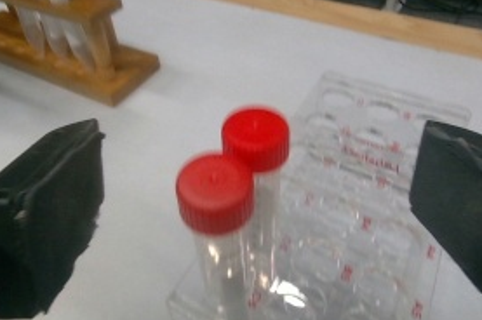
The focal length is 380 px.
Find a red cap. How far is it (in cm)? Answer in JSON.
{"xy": [214, 176], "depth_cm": 10.1}
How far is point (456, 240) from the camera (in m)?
0.076
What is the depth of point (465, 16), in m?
1.592
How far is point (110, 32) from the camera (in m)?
0.350
